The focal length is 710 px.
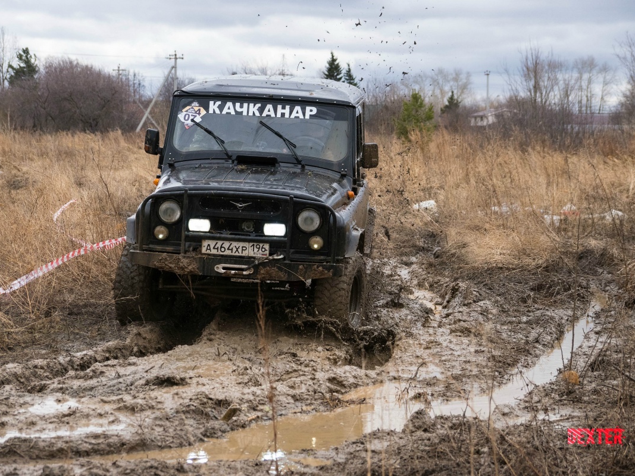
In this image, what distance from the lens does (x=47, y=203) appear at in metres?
9.05

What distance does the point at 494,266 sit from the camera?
25.6 ft

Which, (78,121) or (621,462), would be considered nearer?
(621,462)

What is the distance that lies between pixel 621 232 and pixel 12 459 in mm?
7441

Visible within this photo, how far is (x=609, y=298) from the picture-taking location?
6842 millimetres

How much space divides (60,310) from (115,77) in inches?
1444

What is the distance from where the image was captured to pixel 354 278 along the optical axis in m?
5.39

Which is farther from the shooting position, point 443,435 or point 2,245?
point 2,245

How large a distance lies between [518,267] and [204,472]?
5515 millimetres

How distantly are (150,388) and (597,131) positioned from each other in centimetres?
1973

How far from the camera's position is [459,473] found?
116 inches

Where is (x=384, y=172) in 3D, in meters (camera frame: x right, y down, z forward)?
(1.29, -1.27, 13.73)

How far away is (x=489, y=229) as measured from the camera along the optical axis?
876 cm

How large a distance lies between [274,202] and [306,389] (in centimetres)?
130

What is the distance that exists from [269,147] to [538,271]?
3.50 m

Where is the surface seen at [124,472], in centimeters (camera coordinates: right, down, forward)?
(-80, 97, 293)

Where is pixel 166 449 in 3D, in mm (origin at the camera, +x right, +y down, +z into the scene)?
(-697, 979, 3266)

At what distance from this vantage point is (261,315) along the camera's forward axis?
9.54ft

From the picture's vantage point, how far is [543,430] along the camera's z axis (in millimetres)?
3487

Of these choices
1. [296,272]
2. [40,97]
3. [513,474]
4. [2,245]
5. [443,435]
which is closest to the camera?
[513,474]

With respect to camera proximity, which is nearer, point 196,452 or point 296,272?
point 196,452

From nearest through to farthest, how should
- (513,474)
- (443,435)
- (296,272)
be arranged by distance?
1. (513,474)
2. (443,435)
3. (296,272)

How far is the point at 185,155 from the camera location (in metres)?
5.75
